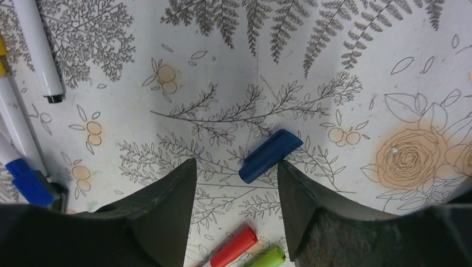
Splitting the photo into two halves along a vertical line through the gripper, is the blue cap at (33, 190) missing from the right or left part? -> right
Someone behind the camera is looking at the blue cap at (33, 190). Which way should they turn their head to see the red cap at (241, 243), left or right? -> right
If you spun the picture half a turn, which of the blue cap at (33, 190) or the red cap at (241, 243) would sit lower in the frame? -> the blue cap
